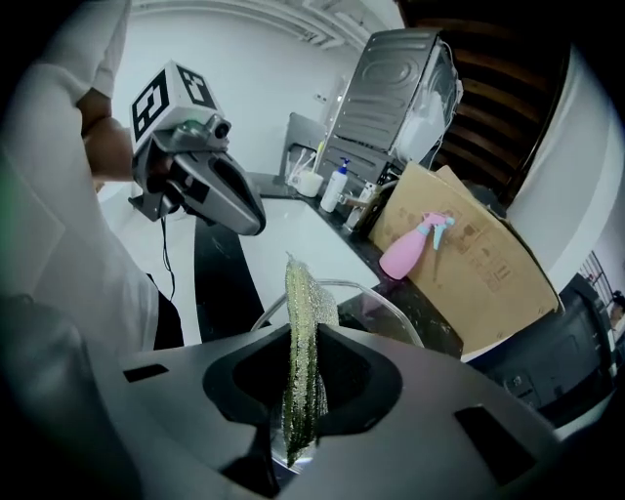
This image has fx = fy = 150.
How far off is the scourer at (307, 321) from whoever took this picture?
0.098 m
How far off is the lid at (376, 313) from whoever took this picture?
0.259 m
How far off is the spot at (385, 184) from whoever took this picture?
0.699 m
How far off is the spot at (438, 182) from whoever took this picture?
0.270 m
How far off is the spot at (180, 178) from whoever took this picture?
0.098 m
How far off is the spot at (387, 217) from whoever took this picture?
0.432 m
